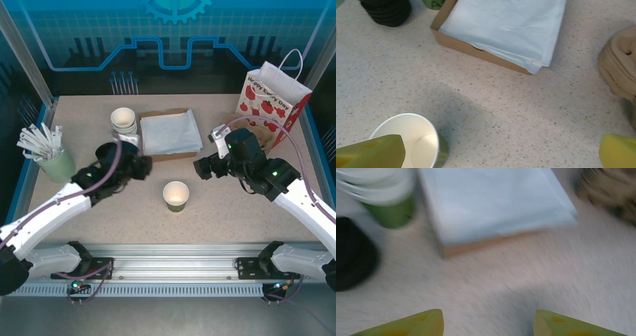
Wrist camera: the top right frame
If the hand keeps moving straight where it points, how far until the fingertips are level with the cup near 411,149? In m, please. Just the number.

0.171

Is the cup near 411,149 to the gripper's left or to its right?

left

